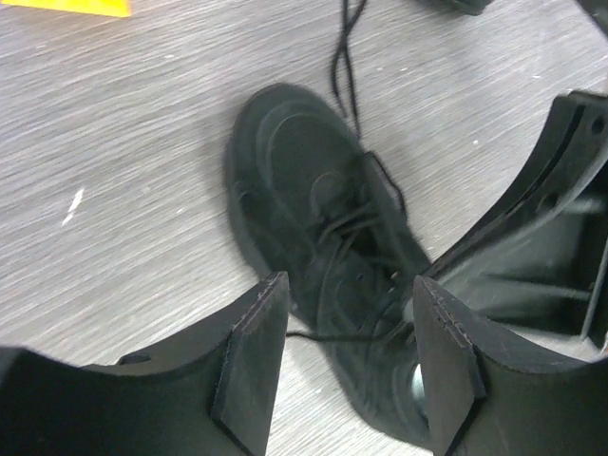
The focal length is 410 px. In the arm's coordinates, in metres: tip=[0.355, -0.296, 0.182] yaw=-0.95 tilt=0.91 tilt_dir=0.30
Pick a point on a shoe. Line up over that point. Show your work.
Shoe: pixel (318, 216)
Spot straight below the gripper: (279, 255)
Offset right in the picture ≈ 0.019 m
Offset up in the picture ≈ 0.023 m
Picture right, in the arm's axes = (cos(yaw), sin(yaw)) = (cos(-0.95), sin(-0.95)) = (0.582, -0.813)
Picture up, in the arm's axes = (-sin(yaw), cos(yaw)) = (0.813, 0.582)
Move = offset right · picture right + offset up · picture up = 0.019 · (0.582, -0.813) + 0.023 · (0.813, 0.582) = (0.030, -0.002) m
New position = tip + move = (0.355, -0.296) + (0.030, -0.002) = (0.385, -0.298) m
Distance to move = √(0.030² + (-0.002)²) = 0.030 m
Lined up before moving (within 0.02 m)? 0.030 ≥ 0.02, so no
